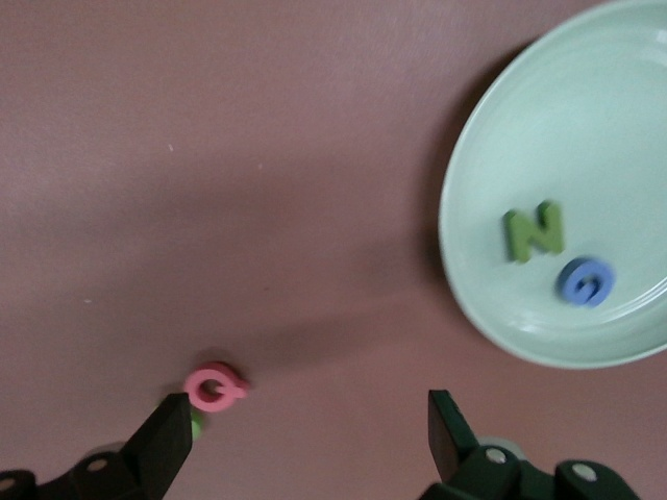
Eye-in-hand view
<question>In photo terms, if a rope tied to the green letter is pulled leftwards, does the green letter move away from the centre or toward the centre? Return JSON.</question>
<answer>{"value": "toward the centre"}</answer>
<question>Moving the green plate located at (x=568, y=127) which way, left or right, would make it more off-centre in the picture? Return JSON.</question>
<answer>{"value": "right"}</answer>
